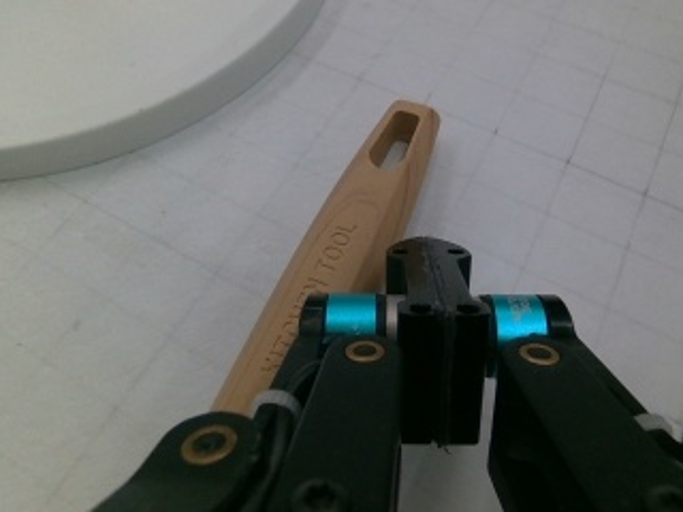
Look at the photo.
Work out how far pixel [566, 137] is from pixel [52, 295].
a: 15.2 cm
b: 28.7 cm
a

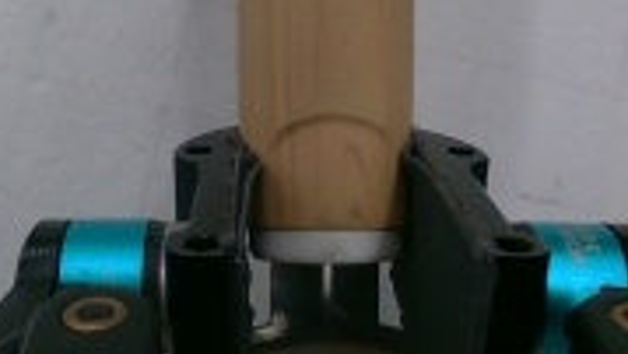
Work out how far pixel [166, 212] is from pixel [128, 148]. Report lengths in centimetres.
1.2 cm

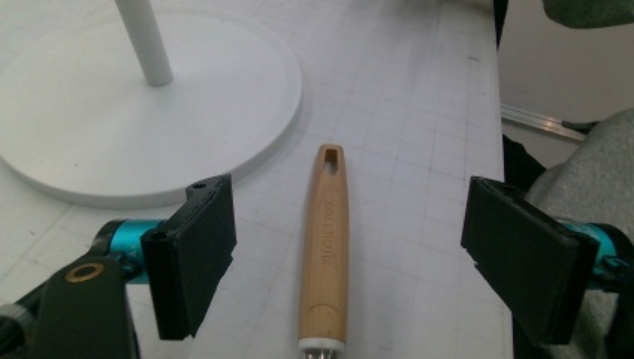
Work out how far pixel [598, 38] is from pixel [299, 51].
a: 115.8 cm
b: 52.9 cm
a

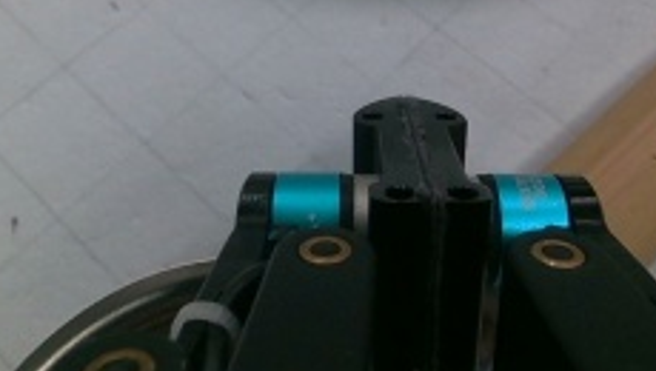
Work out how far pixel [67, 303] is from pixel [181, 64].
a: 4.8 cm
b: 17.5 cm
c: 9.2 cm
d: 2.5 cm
a

